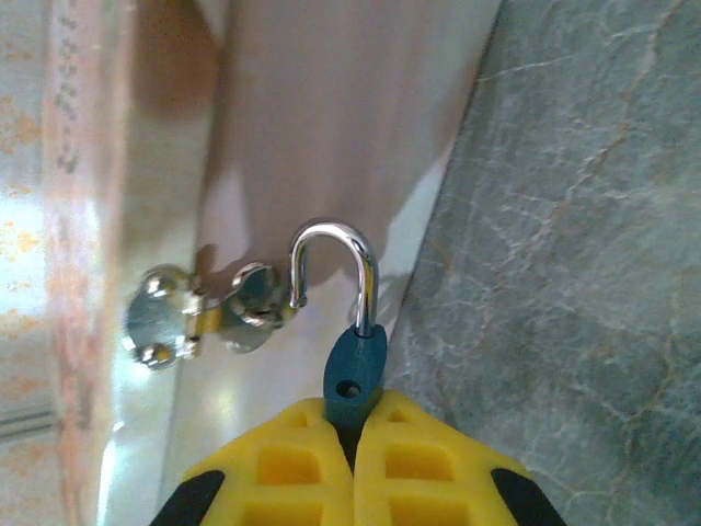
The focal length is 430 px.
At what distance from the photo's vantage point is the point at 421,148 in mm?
109

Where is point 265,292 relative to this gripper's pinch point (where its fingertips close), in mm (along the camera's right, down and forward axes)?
(-21, -28, 7)

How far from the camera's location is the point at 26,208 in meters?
0.46

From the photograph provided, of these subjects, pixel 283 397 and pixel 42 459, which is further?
pixel 42 459

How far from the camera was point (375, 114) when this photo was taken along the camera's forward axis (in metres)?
0.10

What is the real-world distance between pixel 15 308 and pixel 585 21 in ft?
2.17

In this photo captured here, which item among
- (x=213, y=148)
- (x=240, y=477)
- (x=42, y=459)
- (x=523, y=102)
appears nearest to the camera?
(x=240, y=477)

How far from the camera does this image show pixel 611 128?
0.09 metres

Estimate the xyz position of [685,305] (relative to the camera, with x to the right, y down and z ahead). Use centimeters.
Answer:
(6.3, 0.9, 8.1)

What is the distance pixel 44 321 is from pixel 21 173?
9.16 inches

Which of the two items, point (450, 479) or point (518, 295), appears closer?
point (450, 479)

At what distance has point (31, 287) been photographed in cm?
52.8

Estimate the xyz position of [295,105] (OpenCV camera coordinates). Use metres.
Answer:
(-0.012, -0.031, 0.086)

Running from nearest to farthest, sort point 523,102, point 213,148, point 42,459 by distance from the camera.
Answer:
point 213,148, point 523,102, point 42,459

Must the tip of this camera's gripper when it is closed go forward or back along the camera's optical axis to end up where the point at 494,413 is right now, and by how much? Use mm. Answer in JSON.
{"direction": "forward", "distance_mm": 20}

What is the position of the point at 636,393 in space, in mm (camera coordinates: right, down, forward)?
(58, 28, 87)

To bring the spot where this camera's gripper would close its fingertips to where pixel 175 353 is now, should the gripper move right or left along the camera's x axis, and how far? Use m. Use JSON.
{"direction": "left", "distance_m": 0.040}

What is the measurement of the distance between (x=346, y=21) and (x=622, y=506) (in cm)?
11.7

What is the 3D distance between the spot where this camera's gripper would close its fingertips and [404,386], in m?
0.05

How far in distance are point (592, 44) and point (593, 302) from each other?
5.6cm

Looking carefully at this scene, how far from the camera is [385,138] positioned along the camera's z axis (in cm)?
10.0

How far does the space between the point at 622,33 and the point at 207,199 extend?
3.61 inches

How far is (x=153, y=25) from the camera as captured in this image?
7.1 cm

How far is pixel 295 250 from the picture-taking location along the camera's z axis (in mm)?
93

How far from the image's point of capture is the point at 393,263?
129mm

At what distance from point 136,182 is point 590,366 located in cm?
10.2

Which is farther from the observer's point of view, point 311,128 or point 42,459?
point 42,459
